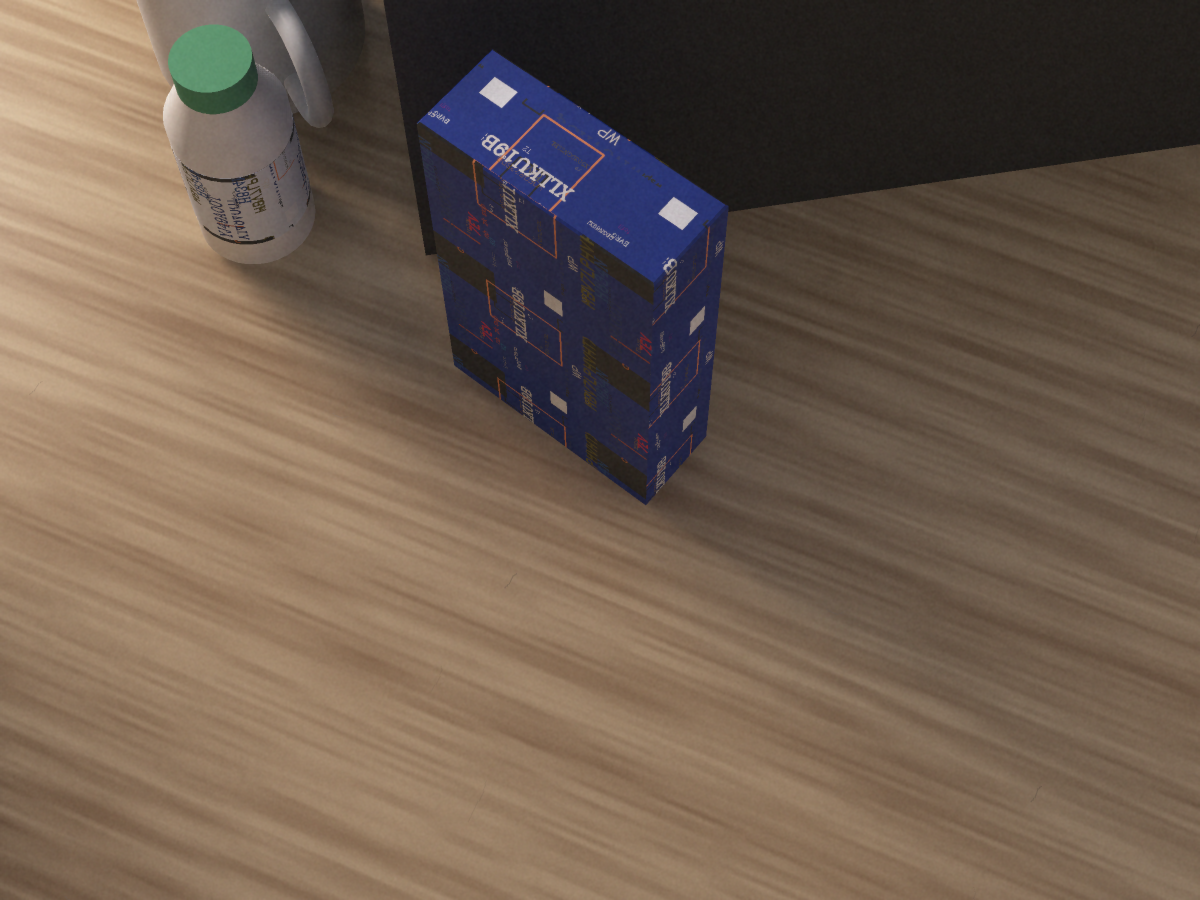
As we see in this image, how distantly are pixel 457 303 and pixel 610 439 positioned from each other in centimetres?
7.4

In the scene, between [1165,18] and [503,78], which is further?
[1165,18]

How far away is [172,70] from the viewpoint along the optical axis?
0.69 meters

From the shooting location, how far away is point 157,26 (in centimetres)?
76.8

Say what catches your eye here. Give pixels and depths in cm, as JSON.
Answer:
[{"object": "bottle", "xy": [237, 147], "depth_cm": 70.8}]

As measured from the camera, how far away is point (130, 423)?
0.74 m

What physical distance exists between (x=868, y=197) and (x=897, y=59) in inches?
3.44

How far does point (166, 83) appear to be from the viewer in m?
0.81

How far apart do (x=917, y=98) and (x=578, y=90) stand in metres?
0.13

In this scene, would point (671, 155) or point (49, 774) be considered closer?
point (49, 774)

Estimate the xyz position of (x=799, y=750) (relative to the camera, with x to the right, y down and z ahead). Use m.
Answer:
(0.071, 0.106, 0.686)

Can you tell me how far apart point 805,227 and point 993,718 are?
21.4cm

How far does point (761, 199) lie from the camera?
30.69 inches

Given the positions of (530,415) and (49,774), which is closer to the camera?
(49,774)

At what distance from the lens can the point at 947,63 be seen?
2.351 ft

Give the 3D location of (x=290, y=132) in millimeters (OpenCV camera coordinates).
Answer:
(-116, -119, 726)

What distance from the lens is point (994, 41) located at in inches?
27.91

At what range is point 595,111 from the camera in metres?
0.71
